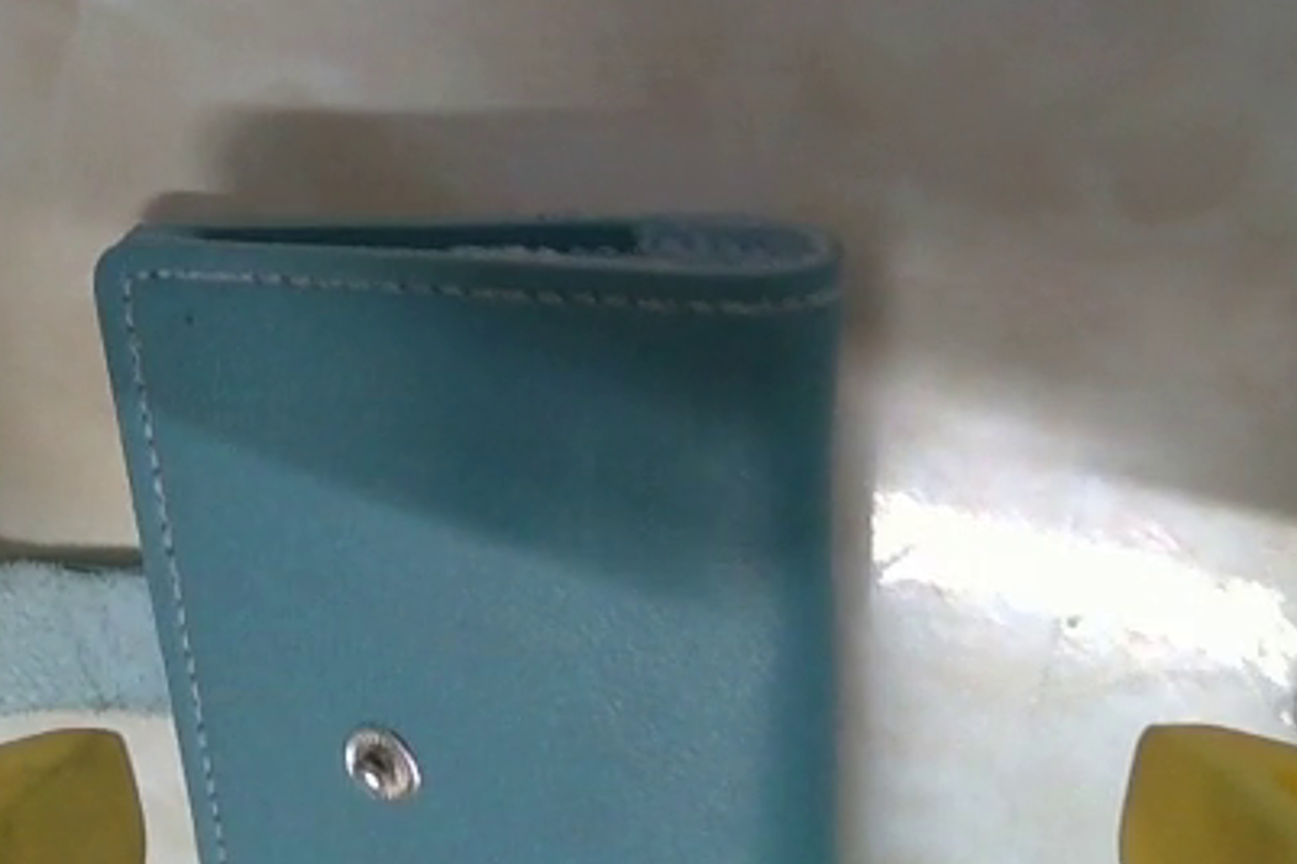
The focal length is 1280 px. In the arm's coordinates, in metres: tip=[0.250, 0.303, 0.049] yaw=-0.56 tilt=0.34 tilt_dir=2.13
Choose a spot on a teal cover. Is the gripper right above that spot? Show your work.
Teal cover: pixel (483, 487)
Where the gripper would land: (701, 646)
Error right in the image ≈ -0.020 m
Error up in the image ≈ 0.013 m
Image right, in the arm's axes = (cos(yaw), sin(yaw)) = (cos(-0.56), sin(-0.56)) = (0.847, -0.531)
Image up, in the arm's axes = (-sin(yaw), cos(yaw)) = (0.531, 0.847)
Move = error right × image right + error up × image up = -0.020 × (0.847, -0.531) + 0.013 × (0.531, 0.847) = (-0.010, 0.022) m
Goal = tip + move = (0.250, 0.303) + (-0.010, 0.022) = (0.240, 0.325) m
Length of the move = √((-0.010)² + 0.022²) = 0.024 m
Lined up (within 0.02 m)? 0.024 ≥ 0.02, so no
